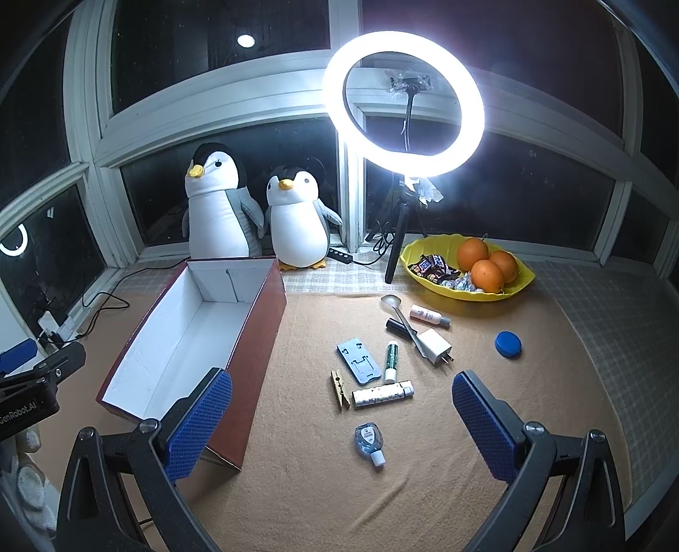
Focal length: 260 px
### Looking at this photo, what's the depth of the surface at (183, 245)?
about 26.0 inches

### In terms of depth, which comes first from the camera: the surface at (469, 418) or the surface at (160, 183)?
the surface at (469, 418)

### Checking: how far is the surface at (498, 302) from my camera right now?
about 18.3 inches

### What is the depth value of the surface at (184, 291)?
about 16.8 inches

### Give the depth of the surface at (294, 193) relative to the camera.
about 18.6 inches

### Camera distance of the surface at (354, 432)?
about 11.6 inches

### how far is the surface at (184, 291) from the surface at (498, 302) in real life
about 24.1 inches

